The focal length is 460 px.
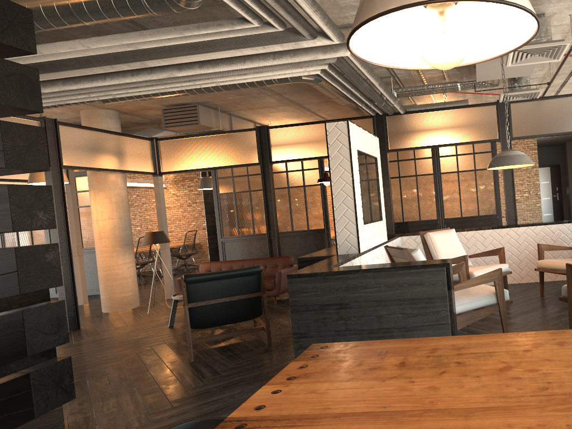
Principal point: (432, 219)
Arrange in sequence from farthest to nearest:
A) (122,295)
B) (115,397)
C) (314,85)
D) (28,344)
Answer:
(122,295)
(314,85)
(115,397)
(28,344)

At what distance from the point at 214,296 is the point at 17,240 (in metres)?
8.04

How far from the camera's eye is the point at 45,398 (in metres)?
2.94

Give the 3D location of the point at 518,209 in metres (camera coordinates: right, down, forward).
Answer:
(2.19, -0.24, 12.02)

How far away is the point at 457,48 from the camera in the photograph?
848 mm

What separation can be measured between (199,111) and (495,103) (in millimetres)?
4554

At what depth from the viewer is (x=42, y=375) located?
2934 mm

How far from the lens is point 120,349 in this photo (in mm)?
4873

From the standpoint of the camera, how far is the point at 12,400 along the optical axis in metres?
2.74

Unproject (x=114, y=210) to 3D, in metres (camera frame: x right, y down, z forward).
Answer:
(-4.89, -0.14, 7.13)

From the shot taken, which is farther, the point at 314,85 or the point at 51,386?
the point at 314,85

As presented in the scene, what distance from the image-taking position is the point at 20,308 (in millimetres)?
2886

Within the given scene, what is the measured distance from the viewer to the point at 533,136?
23.6 feet

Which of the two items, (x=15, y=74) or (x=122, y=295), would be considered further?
(x=122, y=295)

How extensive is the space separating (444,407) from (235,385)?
3.02m

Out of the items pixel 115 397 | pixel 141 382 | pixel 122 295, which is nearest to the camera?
pixel 115 397

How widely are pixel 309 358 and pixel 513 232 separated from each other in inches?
210

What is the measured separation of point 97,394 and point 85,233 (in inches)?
283

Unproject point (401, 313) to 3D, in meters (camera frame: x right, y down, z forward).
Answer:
(-0.22, 0.67, 3.28)

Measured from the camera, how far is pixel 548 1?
4.51 m

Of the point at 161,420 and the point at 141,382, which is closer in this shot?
the point at 161,420

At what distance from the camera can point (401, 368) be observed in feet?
4.34

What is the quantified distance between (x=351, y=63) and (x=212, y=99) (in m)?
2.60
